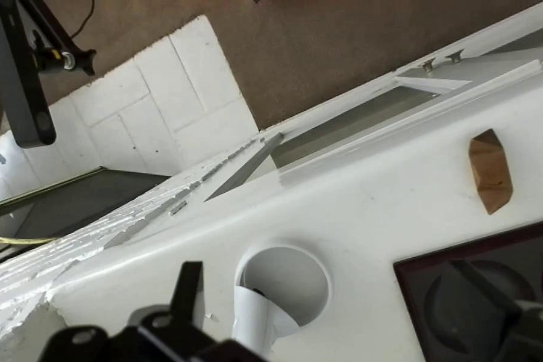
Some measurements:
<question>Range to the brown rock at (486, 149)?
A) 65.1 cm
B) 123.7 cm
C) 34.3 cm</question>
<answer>C</answer>
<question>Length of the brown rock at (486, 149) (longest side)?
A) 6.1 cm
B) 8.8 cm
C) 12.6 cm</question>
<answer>A</answer>
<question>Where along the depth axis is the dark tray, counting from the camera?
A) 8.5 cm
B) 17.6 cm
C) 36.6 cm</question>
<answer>C</answer>
